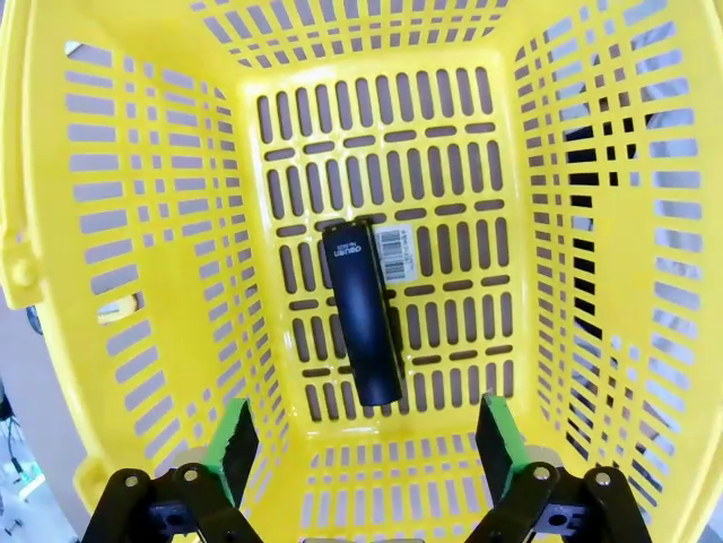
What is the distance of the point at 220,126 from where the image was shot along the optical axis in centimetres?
23.5

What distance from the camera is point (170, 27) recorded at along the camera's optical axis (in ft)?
0.52

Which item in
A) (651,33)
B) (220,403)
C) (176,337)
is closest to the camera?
(651,33)

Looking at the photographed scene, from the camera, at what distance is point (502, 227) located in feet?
0.90

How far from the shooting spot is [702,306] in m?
0.12

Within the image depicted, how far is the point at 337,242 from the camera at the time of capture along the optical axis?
24.0cm

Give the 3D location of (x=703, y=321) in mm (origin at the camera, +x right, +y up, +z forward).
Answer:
(131, -15, 118)

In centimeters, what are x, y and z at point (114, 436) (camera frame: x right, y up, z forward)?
(-9.3, -5.8, 12.8)

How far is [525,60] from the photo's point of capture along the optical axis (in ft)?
0.70

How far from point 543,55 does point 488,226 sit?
0.396 ft

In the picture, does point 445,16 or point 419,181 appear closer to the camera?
point 445,16

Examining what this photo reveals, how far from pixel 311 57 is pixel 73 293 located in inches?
7.94

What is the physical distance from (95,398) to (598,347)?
0.24 meters

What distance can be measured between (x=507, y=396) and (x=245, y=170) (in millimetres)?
257

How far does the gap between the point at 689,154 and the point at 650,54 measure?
0.04 meters

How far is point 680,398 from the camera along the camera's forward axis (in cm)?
13.3

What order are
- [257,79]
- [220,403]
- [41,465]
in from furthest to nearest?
1. [41,465]
2. [257,79]
3. [220,403]

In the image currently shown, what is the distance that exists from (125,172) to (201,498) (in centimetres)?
13.3

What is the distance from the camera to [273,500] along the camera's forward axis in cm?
24.1

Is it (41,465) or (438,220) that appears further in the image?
(41,465)

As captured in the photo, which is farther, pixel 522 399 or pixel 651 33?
pixel 522 399

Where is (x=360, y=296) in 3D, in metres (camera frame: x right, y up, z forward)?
(0.000, -0.009, 0.240)

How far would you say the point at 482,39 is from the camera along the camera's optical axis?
0.23 m
